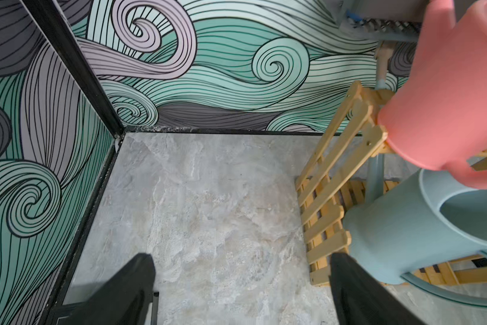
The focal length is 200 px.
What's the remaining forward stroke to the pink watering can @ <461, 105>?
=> 10.7 centimetres
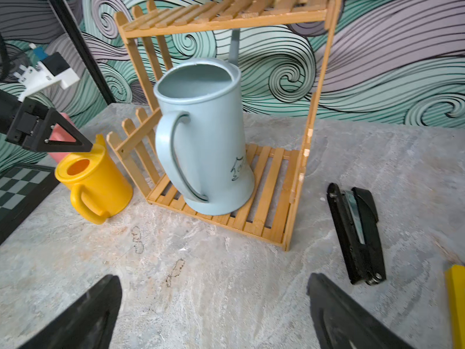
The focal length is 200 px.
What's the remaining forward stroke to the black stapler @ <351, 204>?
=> 20.8 centimetres
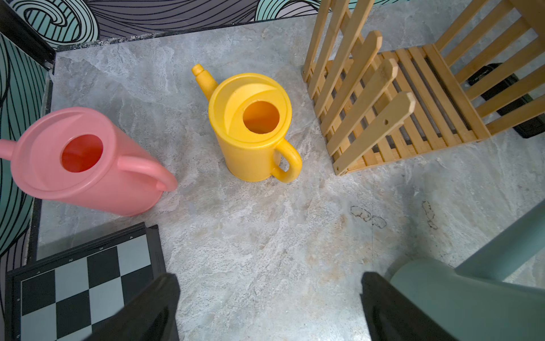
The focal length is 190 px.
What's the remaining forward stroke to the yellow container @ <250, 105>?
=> 16.5 centimetres
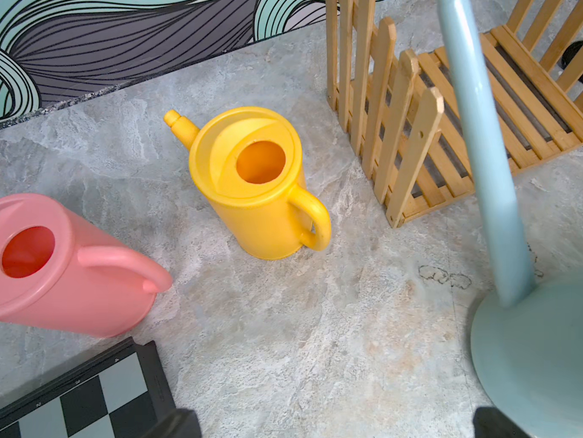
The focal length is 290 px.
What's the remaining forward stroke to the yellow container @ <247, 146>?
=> 19.3 centimetres
